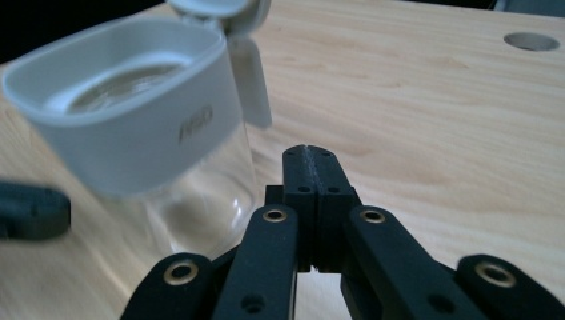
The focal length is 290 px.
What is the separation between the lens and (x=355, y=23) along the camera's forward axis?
387 mm

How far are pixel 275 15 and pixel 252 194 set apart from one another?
32.8 centimetres

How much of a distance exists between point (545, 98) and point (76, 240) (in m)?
0.381

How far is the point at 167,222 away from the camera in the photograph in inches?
7.38

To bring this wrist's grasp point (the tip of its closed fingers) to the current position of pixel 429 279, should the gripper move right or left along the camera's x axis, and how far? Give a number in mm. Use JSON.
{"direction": "right", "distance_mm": 18}

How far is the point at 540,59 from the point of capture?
293mm

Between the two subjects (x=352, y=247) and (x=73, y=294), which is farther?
(x=73, y=294)

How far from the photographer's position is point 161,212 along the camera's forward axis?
0.193 meters

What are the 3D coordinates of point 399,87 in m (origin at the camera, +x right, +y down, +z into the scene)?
(0.112, -0.069, 0.276)

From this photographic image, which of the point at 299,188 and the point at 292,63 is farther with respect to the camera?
the point at 292,63

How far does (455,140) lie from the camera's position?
0.222 meters

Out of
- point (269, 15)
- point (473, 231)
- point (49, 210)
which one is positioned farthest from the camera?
point (269, 15)

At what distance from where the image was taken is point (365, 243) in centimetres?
6.3

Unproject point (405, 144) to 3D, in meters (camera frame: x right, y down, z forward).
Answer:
(0.095, -0.012, 0.222)

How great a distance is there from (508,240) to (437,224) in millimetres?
37

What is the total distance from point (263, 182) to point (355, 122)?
97 millimetres

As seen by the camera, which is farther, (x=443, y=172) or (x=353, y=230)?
(x=443, y=172)

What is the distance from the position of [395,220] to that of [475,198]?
150 mm

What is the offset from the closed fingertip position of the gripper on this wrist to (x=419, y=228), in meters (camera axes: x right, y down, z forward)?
(0.073, 0.035, 0.060)

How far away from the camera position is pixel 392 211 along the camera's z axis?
0.182 meters

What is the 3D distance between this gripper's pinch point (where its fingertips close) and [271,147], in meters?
0.121

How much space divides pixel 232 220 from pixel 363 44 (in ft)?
0.874

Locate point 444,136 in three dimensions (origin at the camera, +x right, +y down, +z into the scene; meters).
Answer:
(0.127, -0.018, 0.225)

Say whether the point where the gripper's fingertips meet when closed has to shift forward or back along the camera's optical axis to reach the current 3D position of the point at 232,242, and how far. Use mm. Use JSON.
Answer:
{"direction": "forward", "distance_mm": 62}

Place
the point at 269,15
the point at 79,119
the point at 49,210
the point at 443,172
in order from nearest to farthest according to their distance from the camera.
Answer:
the point at 79,119 < the point at 49,210 < the point at 443,172 < the point at 269,15

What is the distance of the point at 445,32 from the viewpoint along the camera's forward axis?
0.349 m

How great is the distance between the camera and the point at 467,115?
242mm
